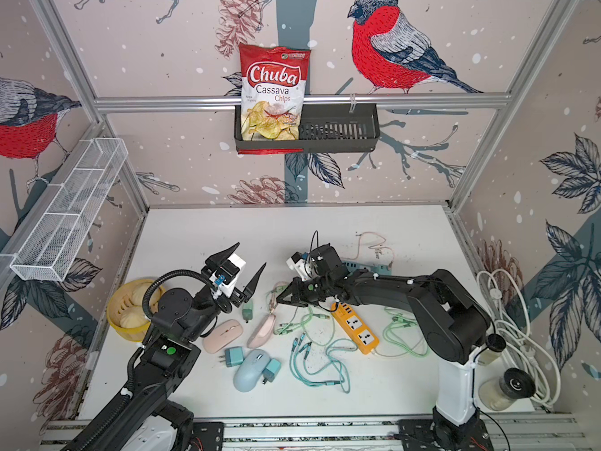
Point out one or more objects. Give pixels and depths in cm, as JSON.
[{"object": "teal charging cable", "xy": [333, 373], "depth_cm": 84.9}]
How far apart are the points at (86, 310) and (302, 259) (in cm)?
63.5
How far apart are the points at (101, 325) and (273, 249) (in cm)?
58.2
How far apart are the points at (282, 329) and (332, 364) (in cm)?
16.3
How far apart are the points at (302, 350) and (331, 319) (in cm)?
12.5
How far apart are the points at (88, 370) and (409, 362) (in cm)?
87.6
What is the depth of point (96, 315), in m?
0.986
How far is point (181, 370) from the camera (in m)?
0.564
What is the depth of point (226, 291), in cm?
62.8
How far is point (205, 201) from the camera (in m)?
1.272
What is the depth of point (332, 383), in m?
0.801
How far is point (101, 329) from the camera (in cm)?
98.3
